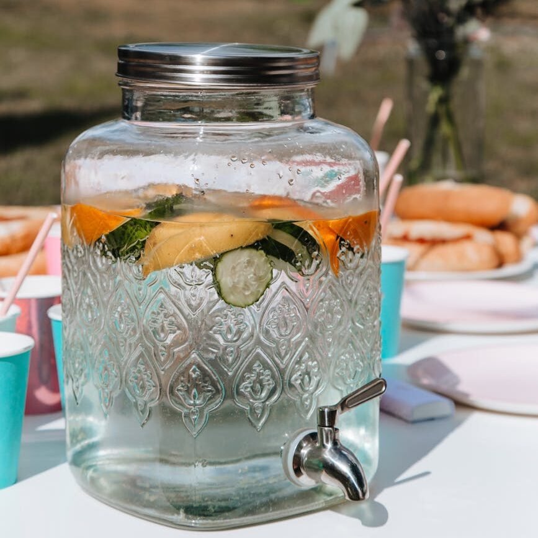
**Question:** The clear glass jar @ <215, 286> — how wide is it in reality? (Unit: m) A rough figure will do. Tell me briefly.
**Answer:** In reality, the clear glass jar @ <215, 286> is 0.19 m wide.

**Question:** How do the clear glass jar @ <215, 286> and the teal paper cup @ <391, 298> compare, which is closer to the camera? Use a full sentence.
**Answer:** Between the clear glass jar @ <215, 286> and the teal paper cup @ <391, 298>, the one closer to the camera is the clear glass jar.

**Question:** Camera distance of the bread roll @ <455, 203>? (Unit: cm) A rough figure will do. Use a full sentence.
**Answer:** The bread roll @ <455, 203> lies at roughly 164 cm from the camera.

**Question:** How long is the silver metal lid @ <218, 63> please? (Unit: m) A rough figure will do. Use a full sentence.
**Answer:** Based on the photo, the length of the silver metal lid @ <218, 63> is estimated at 0.12 m.

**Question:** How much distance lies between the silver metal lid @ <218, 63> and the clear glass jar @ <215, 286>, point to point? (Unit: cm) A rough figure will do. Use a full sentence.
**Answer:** The vector from the silver metal lid @ <218, 63> to the clear glass jar @ <215, 286> has a length of 13 cm.

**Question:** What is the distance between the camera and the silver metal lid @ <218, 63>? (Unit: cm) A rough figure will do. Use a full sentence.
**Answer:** The range from the camera to the silver metal lid @ <218, 63> is 91 cm.

